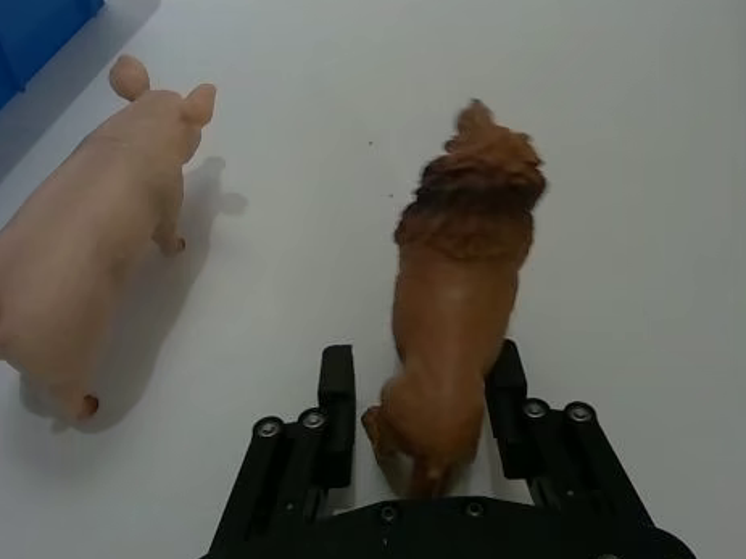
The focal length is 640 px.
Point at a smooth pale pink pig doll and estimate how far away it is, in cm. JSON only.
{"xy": [36, 302], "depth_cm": 13.0}
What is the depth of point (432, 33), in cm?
28.1
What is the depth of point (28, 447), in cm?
15.5
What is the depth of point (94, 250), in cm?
14.1
